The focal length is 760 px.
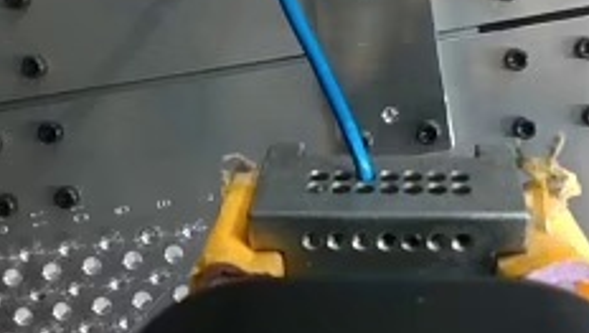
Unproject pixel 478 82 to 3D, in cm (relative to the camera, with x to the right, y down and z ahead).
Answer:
(8.0, -3.7, 32.5)

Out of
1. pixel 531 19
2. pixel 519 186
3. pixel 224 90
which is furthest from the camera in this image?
pixel 224 90

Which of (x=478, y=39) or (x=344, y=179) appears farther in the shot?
(x=478, y=39)

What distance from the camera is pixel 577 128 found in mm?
322

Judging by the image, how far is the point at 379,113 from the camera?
13.05 inches

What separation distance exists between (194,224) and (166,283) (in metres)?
0.03

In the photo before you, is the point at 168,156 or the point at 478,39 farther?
the point at 168,156

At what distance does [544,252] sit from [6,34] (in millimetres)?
305

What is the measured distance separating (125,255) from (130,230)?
1.3cm

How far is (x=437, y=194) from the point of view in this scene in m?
0.12

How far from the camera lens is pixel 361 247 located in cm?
11.7

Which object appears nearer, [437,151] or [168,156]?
[437,151]

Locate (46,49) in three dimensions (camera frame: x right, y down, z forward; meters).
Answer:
(-0.110, -0.052, 0.357)

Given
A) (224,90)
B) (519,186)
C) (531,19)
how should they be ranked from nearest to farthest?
(519,186) < (531,19) < (224,90)

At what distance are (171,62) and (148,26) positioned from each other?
0.02 meters

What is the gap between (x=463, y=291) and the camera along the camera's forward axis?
8.5cm

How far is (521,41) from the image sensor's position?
31.8 cm

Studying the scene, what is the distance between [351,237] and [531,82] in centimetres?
23.0

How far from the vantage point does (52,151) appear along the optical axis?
0.37 meters

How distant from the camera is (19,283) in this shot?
386 mm

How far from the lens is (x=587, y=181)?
32.6 centimetres

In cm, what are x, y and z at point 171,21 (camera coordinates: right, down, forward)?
(-5.4, -6.4, 34.4)
